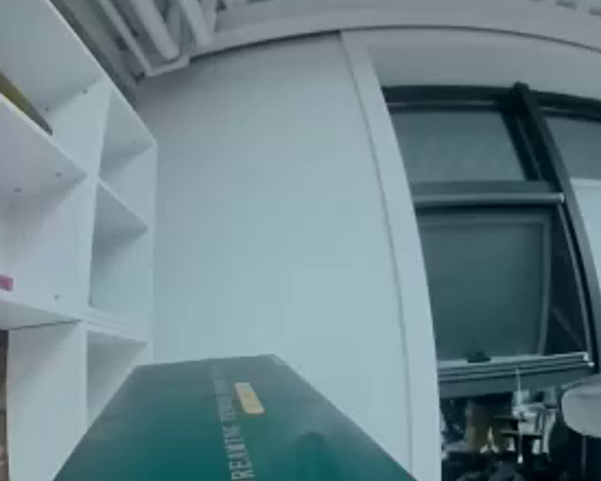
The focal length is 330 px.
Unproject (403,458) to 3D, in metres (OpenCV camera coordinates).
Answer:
(0.369, 0.683, 0.924)

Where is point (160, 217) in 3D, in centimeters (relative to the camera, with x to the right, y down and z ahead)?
(-57.8, -11.6, 133.2)

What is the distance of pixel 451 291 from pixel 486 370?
1.334 ft

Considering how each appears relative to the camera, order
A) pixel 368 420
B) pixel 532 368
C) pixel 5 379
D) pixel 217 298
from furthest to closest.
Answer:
pixel 532 368, pixel 217 298, pixel 368 420, pixel 5 379

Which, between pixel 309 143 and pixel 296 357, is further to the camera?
pixel 309 143

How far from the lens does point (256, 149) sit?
1.43 meters

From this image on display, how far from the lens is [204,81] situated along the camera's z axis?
1.63m

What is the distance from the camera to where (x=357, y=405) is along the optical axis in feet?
3.29

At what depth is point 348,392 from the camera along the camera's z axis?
3.356 ft

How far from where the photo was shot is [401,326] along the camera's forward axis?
1098 millimetres

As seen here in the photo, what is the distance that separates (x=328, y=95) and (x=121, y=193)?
100.1 centimetres

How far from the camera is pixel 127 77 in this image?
1560mm

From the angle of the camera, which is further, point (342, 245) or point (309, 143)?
point (309, 143)

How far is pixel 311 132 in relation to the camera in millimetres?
1437

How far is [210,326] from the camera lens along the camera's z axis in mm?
1140

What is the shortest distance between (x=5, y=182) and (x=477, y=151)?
2091 millimetres

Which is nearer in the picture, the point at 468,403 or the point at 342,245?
the point at 342,245

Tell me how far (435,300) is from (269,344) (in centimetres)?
90.4

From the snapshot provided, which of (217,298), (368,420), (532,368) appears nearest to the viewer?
(368,420)

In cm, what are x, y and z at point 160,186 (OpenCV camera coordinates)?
(-59.7, -25.6, 139.3)

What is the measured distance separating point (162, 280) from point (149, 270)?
14.84 inches

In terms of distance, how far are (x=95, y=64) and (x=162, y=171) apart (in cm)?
72.0

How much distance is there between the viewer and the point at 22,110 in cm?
47.6
